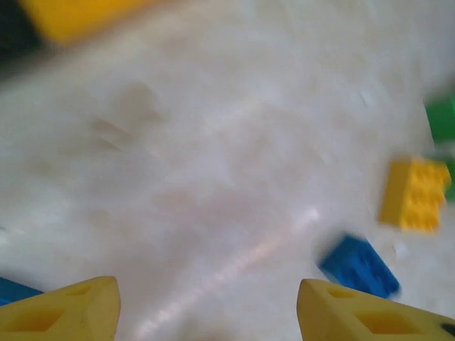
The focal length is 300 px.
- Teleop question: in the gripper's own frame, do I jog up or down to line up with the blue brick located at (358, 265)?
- It's down in the gripper's frame.
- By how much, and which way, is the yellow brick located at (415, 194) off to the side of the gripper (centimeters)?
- Just about 13.8 cm right.
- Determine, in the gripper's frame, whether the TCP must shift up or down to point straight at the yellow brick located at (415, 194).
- The gripper should go down.
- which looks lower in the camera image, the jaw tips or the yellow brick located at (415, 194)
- The jaw tips are lower in the camera image.
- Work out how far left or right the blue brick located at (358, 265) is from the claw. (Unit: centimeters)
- Maybe 9.5 cm right.
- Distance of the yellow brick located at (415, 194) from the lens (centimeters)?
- Maybe 19.8 cm.
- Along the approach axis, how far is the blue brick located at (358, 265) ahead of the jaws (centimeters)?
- Around 7.9 cm to go.
